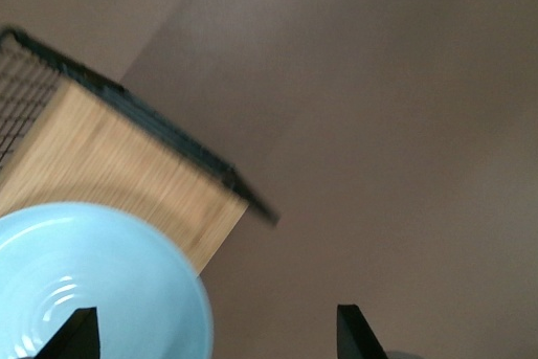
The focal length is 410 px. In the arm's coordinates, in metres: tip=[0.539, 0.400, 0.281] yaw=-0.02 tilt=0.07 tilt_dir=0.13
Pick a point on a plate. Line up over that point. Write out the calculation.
Plate: pixel (49, 260)
Where the gripper would land: (214, 230)
Error right in the picture: about -0.108 m
Error up in the picture: about -0.011 m
Picture right, in the arm's axes = (cos(yaw), sin(yaw)) = (cos(-0.02), sin(-0.02)) = (1.000, -0.020)
Picture up, in the arm's axes = (-sin(yaw), cos(yaw)) = (0.020, 1.000)
Move = error right * picture right + error up * picture up = -0.108 * (1.000, -0.020) + (-0.011) * (0.020, 1.000) = (-0.108, -0.009) m
New position = tip + move = (0.539, 0.400) + (-0.108, -0.009) = (0.431, 0.391) m
Length of the move = sqrt((-0.108)^2 + (-0.009)^2) = 0.108 m
Lined up to begin with (within 0.02 m)? 0.108 >= 0.02, so no
